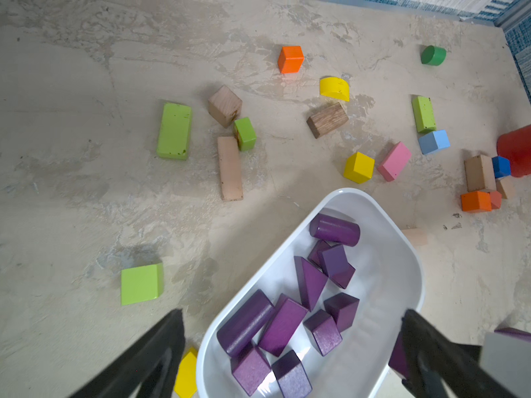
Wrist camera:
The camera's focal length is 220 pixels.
the lime-green block at <142, 279> depth along approach from the jaw tips (cm): 8.8
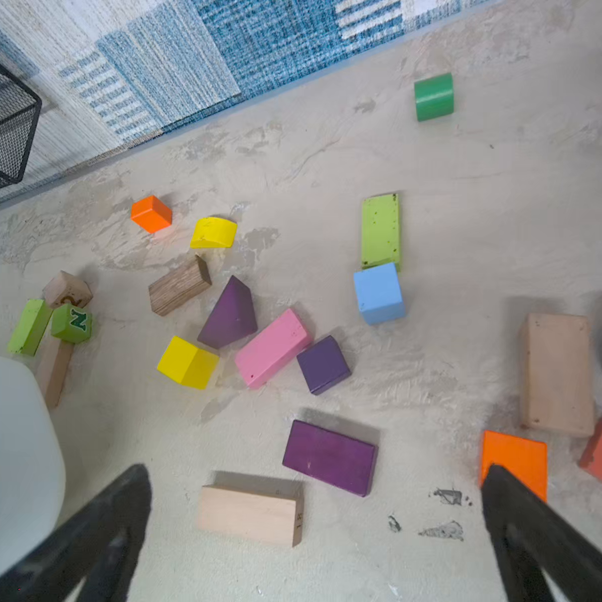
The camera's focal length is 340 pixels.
the yellow cube at <187, 362> depth along approach from the jaw tips (cm): 16.0
